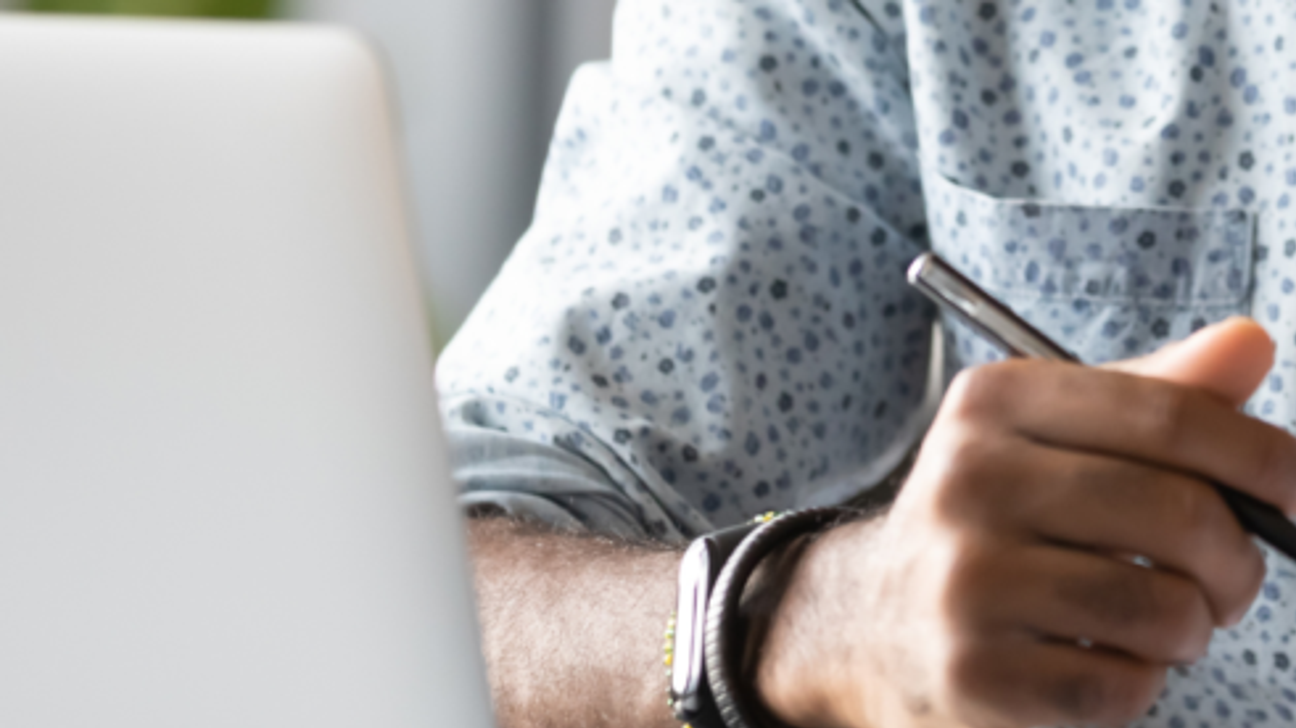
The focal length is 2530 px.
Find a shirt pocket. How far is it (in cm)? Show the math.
Position in the image: (1091, 267)
Endpoints: (935, 249), (1249, 283)
Size in pixels = √((1249 − 935)² + (283 − 249)²) = 316 px
Actual size ≈ 9.9 cm
Depth = focal length × actual size / size in pixels = 2530 × 9.9 / 316 = 79.3 cm
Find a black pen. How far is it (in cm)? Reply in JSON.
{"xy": [1036, 344], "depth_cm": 52.2}
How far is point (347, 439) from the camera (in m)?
0.381
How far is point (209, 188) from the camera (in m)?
0.381
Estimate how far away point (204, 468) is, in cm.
38.4
